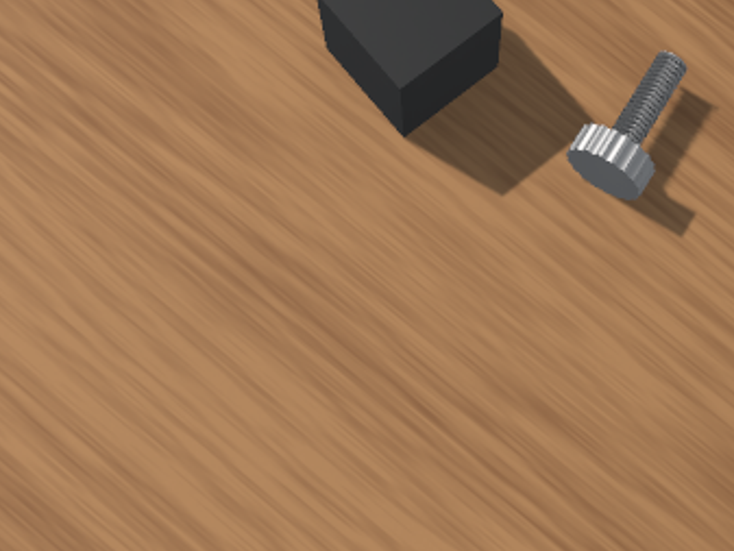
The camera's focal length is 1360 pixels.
please estimate depth for the bolt at (619, 147)
In cm, please. Tell me briefly.
Answer:
The camera is 22.0 cm from the bolt at (619, 147).
Work out how far the block at (410, 27) is from the camera's viewpoint. In cm, please. Tell me briefly.
Answer:
Its depth is about 22.0 cm.
Estimate the true distance between the surface at (9, 397) and the bolt at (619, 147). In cm, please. Tell me briefly.
Answer:
10.7 cm or so.
Estimate how far from the lens the surface at (9, 397) is. In cm, please. Tell me briefly.
Answer:
22.9 cm or so.
Give the depth of the surface at (16, 258) relative to the camera. In cm, please. Tell me briefly.
Answer:
I'd say 23.6 cm.
From this vantage point, how far off is the surface at (565, 57), in cm? Tell me briefly.
Answer:
I'd say 24.0 cm.
